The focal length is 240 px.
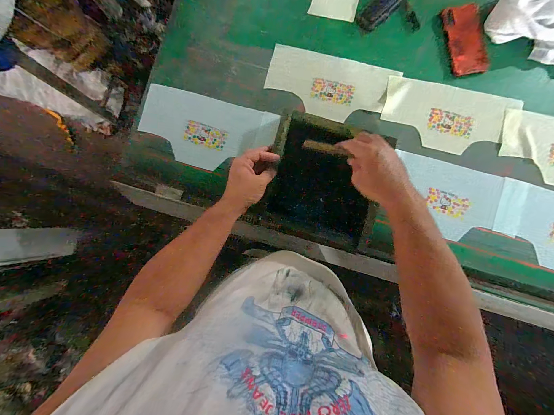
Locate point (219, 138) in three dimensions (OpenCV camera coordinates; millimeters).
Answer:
(-137, -162, 559)

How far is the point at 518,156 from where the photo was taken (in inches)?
21.22

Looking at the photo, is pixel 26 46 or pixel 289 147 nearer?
pixel 289 147

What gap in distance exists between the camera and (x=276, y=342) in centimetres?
30.0

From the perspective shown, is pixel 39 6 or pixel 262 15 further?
pixel 39 6

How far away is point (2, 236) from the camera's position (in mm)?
717

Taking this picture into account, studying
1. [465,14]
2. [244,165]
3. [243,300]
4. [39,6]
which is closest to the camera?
[243,300]

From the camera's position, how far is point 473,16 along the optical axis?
53.7 cm

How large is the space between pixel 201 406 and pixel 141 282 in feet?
0.87

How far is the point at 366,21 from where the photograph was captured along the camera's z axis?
572mm

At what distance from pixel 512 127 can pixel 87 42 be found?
1.96 meters

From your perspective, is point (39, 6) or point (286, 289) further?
point (39, 6)

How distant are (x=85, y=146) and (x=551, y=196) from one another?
232.0cm

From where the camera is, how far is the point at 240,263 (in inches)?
19.23

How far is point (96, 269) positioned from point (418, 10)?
4.796ft

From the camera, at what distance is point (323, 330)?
0.34 metres

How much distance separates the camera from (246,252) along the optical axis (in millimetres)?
494

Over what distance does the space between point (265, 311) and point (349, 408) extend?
0.469ft

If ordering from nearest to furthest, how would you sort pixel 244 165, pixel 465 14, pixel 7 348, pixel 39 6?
1. pixel 244 165
2. pixel 465 14
3. pixel 7 348
4. pixel 39 6

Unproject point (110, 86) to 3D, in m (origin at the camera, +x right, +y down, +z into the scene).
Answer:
(-1.009, -0.733, 1.434)

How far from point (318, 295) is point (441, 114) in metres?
0.51

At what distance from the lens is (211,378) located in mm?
239

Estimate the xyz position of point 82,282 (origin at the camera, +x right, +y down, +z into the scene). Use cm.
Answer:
(-84.2, 32.6, 102.0)
